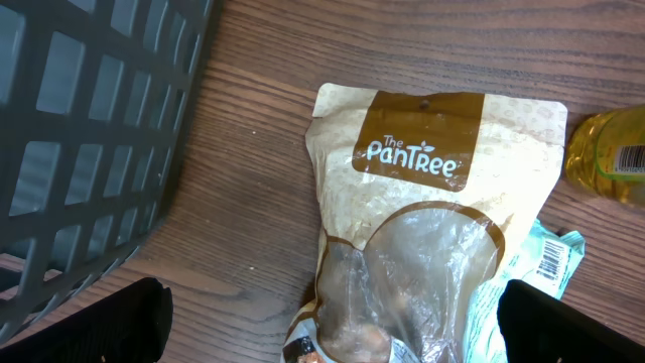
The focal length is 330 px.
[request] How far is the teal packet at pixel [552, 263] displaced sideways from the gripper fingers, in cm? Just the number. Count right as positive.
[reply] +15.2
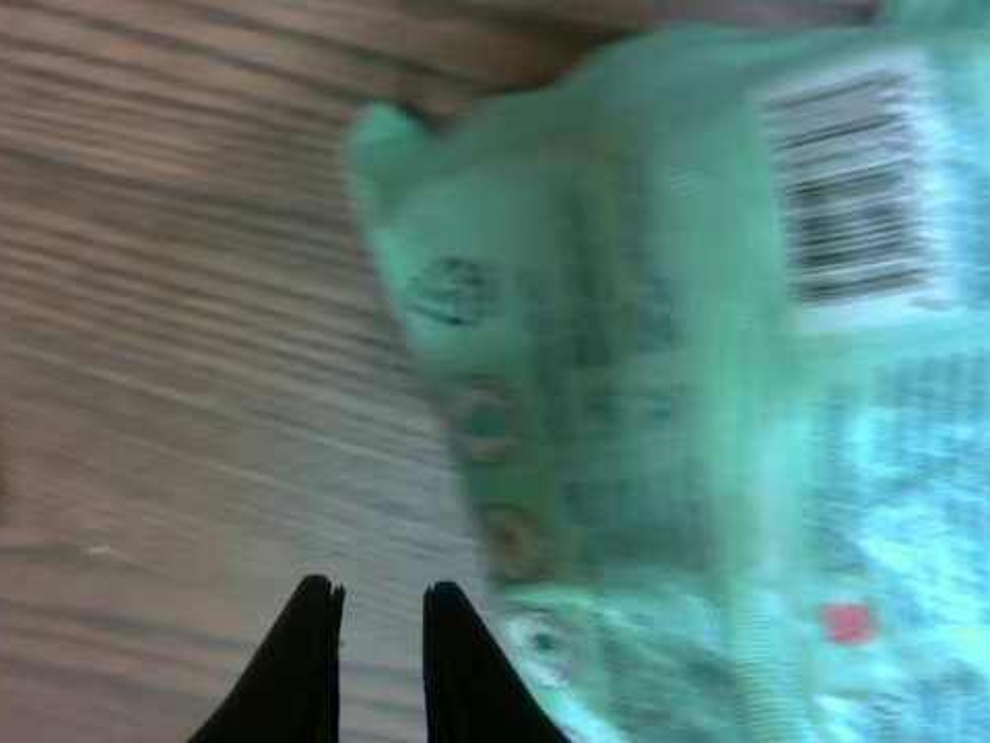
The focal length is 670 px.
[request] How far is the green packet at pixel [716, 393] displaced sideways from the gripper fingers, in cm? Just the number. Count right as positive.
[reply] +4.0
